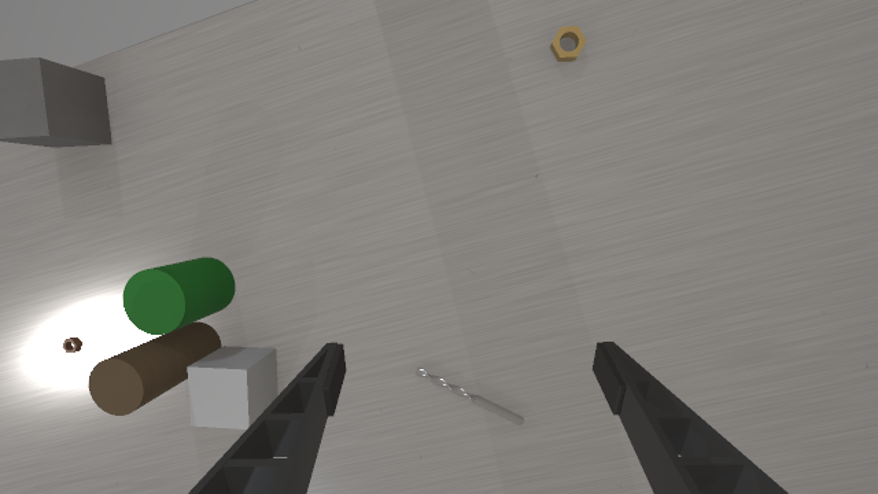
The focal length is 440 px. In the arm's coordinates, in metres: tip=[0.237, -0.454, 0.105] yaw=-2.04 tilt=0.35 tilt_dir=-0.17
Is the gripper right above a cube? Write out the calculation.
Cube: pixel (52, 104)
Going straight down, the gripper lands at: (477, 285)
Gap right in the image: about -0.235 m
Gap up in the image: about 0.106 m
Image right, in the arm's axes = (cos(yaw), sin(yaw)) = (cos(-2.04), sin(-2.04)) = (-0.452, -0.892)
Image up, in the arm's axes = (-sin(yaw), cos(yaw)) = (0.892, -0.452)
Move = gap right * image right + gap up * image up = -0.235 * (-0.452, -0.892) + 0.106 * (0.892, -0.452) = (0.201, 0.162) m
Target = tip + move = (0.237, -0.454) + (0.201, 0.162) = (0.438, -0.292) m
Distance to move = sqrt(0.201^2 + 0.162^2) = 0.258 m
Lined up (within 0.02 m)? 0.258 >= 0.02, so no
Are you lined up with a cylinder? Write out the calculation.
Cylinder: pixel (177, 294)
Going straight down, the gripper lands at: (477, 285)
Gap right in the image: about -0.161 m
Gap up in the image: about 0.003 m
Image right, in the arm's axes = (cos(yaw), sin(yaw)) = (cos(-2.04), sin(-2.04)) = (-0.452, -0.892)
Image up, in the arm's axes = (-sin(yaw), cos(yaw)) = (0.892, -0.452)
Move = gap right * image right + gap up * image up = -0.161 * (-0.452, -0.892) + 0.003 * (0.892, -0.452) = (0.075, 0.142) m
Target = tip + move = (0.237, -0.454) + (0.075, 0.142) = (0.312, -0.312) m
Distance to move = sqrt(0.075^2 + 0.142^2) = 0.161 m
Lined up (within 0.02 m)? 0.161 >= 0.02, so no
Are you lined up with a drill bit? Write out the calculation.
Drill bit: pixel (473, 398)
Going straight down, the gripper lands at: (477, 285)
Gap right in the image: about -0.002 m
Gap up in the image: about -0.069 m
Image right, in the arm's axes = (cos(yaw), sin(yaw)) = (cos(-2.04), sin(-2.04)) = (-0.452, -0.892)
Image up, in the arm's axes = (-sin(yaw), cos(yaw)) = (0.892, -0.452)
Move = gap right * image right + gap up * image up = -0.002 * (-0.452, -0.892) + (-0.069) * (0.892, -0.452) = (-0.061, 0.033) m
Target = tip + move = (0.237, -0.454) + (-0.061, 0.033) = (0.176, -0.421) m
Distance to move = sqrt((-0.061)^2 + 0.033^2) = 0.069 m
Lined up (within 0.02 m)? 0.069 >= 0.02, so no
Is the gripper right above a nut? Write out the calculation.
Nut: pixel (572, 34)
Going straight down, the gripper lands at: (477, 285)
Gap right in the image: about 0.052 m
Gap up in the image: about 0.142 m
Image right, in the arm's axes = (cos(yaw), sin(yaw)) = (cos(-2.04), sin(-2.04)) = (-0.452, -0.892)
Image up, in the arm's axes = (-sin(yaw), cos(yaw)) = (0.892, -0.452)
Move = gap right * image right + gap up * image up = 0.052 * (-0.452, -0.892) + 0.142 * (0.892, -0.452) = (0.103, -0.111) m
Target = tip + move = (0.237, -0.454) + (0.103, -0.111) = (0.340, -0.565) m
Distance to move = sqrt(0.103^2 + (-0.111)^2) = 0.151 m
Lined up (within 0.02 m)? 0.151 >= 0.02, so no
